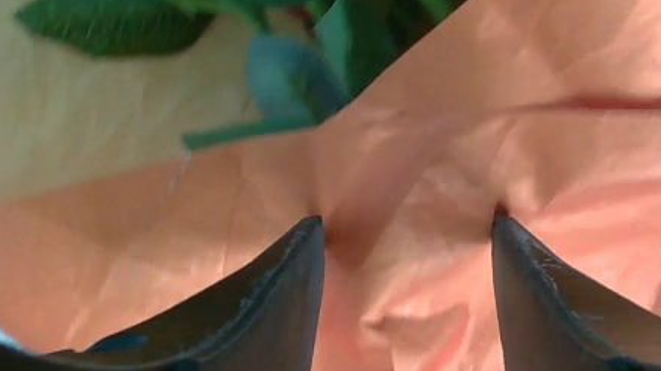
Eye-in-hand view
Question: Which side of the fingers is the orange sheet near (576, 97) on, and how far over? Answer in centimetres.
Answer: Right 4.0 cm.

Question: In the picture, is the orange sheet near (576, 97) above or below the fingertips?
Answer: Above.

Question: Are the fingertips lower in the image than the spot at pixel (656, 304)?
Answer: No.

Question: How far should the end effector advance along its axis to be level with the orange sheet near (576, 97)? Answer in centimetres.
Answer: 1.3 cm.

